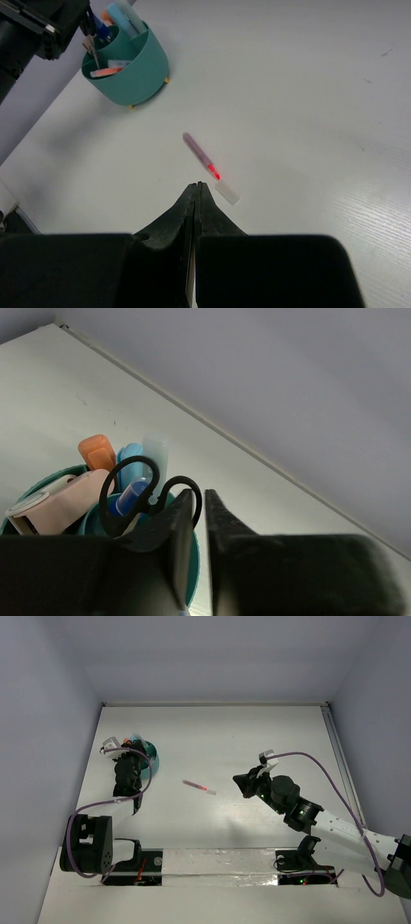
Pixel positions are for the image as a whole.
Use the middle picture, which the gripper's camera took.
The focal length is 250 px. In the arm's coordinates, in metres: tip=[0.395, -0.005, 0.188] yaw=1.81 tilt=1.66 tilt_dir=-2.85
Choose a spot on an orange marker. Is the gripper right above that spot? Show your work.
Orange marker: pixel (96, 451)
Going straight down, the gripper lands at: (105, 582)
Offset right in the image: about -0.059 m
Offset up in the image: about 0.052 m
Image right, in the arm's axes = (cos(yaw), sin(yaw)) = (cos(1.81), sin(1.81)) = (-0.237, 0.972)
Image up, in the arm's axes = (-sin(yaw), cos(yaw)) = (-0.972, -0.237)
Move = offset right * image right + offset up * image up = -0.059 * (-0.237, 0.972) + 0.052 * (-0.972, -0.237) = (-0.037, -0.070) m
New position = tip + move = (0.395, -0.005) + (-0.037, -0.070) = (0.358, -0.075) m
Length of the move = sqrt((-0.037)^2 + (-0.070)^2) = 0.079 m
Lined up (within 0.02 m)? 0.079 >= 0.02, so no
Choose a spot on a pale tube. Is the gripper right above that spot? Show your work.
Pale tube: pixel (156, 450)
Going straight down, the gripper lands at: (105, 582)
Offset right in the image: about -0.019 m, after correcting for the viewing angle (in raw pixels, the point is right of the landing spot)
Offset up in the image: about 0.061 m
Image right, in the arm's axes = (cos(yaw), sin(yaw)) = (cos(1.81), sin(1.81)) = (-0.237, 0.972)
Image up, in the arm's axes = (-sin(yaw), cos(yaw)) = (-0.972, -0.237)
Move = offset right * image right + offset up * image up = -0.019 * (-0.237, 0.972) + 0.061 * (-0.972, -0.237) = (-0.055, -0.033) m
New position = tip + move = (0.395, -0.005) + (-0.055, -0.033) = (0.340, -0.038) m
Length of the move = sqrt((-0.055)^2 + (-0.033)^2) = 0.064 m
Lined up (within 0.02 m)? 0.064 >= 0.02, so no
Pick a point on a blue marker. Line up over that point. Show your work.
Blue marker: pixel (132, 451)
Going straight down, the gripper lands at: (105, 582)
Offset right in the image: about -0.035 m, after correcting for the viewing angle (in raw pixels, the point is right of the landing spot)
Offset up in the image: about 0.053 m
Image right, in the arm's axes = (cos(yaw), sin(yaw)) = (cos(1.81), sin(1.81)) = (-0.237, 0.972)
Image up, in the arm's axes = (-sin(yaw), cos(yaw)) = (-0.972, -0.237)
Move = offset right * image right + offset up * image up = -0.035 * (-0.237, 0.972) + 0.053 * (-0.972, -0.237) = (-0.043, -0.047) m
New position = tip + move = (0.395, -0.005) + (-0.043, -0.047) = (0.352, -0.052) m
Length of the move = sqrt((-0.043)^2 + (-0.047)^2) = 0.064 m
Lined up to begin with (within 0.02 m)? 0.064 >= 0.02, so no
